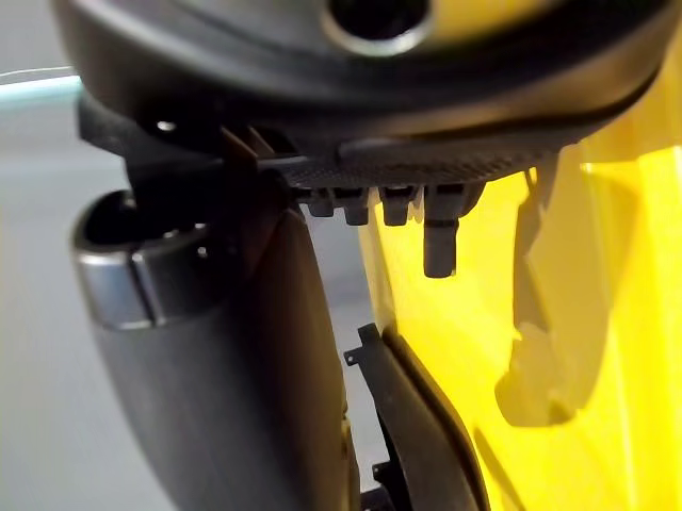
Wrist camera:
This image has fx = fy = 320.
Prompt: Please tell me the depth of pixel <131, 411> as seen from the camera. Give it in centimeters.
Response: 5.1 centimeters

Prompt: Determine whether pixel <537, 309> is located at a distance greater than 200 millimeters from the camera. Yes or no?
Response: No

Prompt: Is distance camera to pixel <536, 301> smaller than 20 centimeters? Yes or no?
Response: Yes

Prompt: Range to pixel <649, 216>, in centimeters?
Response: 8.2 centimeters

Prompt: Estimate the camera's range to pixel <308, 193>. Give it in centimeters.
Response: 10.8 centimeters

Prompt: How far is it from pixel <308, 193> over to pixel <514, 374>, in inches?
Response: 5.1 inches

